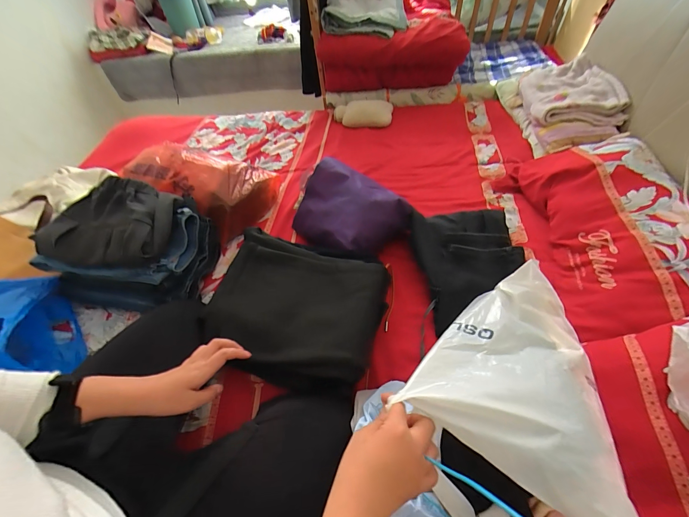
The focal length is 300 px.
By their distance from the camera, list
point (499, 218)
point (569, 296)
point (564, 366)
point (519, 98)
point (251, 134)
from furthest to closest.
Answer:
point (251, 134) > point (519, 98) > point (499, 218) > point (569, 296) > point (564, 366)

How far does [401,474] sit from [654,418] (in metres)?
0.455

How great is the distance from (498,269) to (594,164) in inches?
15.02

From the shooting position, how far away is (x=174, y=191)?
0.810m

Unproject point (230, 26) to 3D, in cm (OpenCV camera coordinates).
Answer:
(-69.7, -141.7, 182.1)

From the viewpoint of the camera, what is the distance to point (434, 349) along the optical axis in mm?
411

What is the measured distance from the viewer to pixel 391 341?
0.671 m

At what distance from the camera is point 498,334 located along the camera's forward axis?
41.6 centimetres

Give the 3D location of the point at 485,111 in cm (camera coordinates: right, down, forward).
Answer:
(53.8, -56.2, 113.9)

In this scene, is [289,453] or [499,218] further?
[499,218]

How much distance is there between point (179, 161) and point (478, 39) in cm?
148.7

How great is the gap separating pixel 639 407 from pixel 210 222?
37.84 inches

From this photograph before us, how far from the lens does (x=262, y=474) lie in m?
0.413

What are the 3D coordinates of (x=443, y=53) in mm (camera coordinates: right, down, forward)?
(325, -674, 983)

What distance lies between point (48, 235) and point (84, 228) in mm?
79

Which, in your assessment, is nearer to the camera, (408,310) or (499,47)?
(408,310)

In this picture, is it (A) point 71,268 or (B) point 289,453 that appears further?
(A) point 71,268

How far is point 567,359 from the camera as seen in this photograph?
379 millimetres

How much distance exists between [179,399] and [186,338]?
19.9 cm

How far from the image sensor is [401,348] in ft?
2.157

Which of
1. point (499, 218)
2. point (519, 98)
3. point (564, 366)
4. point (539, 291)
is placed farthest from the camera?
point (519, 98)

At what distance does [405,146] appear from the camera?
3.458 feet

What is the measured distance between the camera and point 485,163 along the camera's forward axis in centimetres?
97.2
